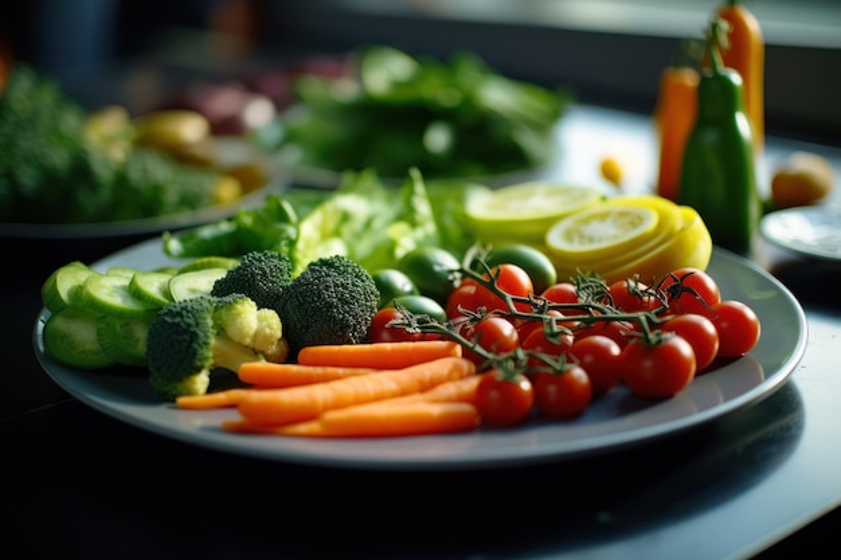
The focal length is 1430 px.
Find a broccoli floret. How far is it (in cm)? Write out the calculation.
Location: (208, 341)
Edges: (147, 360), (280, 320)
Size in pixels = √((280 - 147)² + (360 - 320)²) = 139 px
Actual size ≈ 5.4 cm
Distance from the camera = focal length × actual size / size in pixels = 1430 × 5.4 / 139 = 55.6 cm
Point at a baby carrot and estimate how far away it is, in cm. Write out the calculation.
Location: (376, 422)
Edges: (223, 427), (478, 416)
Size in pixels = √((478 - 223)² + (427 - 416)²) = 255 px
Actual size ≈ 9.3 cm
Distance from the camera = focal length × actual size / size in pixels = 1430 × 9.3 / 255 = 52.2 cm
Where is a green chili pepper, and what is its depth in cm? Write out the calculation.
Location: (722, 155)
Edges: (714, 20), (730, 249)
Size in pixels = √((730 - 714)² + (249 - 20)²) = 230 px
Actual size ≈ 11.9 cm
Distance from the camera = focal length × actual size / size in pixels = 1430 × 11.9 / 230 = 74.0 cm
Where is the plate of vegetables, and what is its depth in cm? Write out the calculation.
Location: (474, 443)
Edges: (66, 390), (791, 368)
Size in pixels = √((791 - 66)² + (390 - 368)²) = 725 px
Actual size ≈ 27.1 cm
Distance from the camera = focal length × actual size / size in pixels = 1430 × 27.1 / 725 = 53.5 cm
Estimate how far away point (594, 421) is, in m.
0.535
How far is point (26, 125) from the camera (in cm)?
81.9
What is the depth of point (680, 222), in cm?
65.5
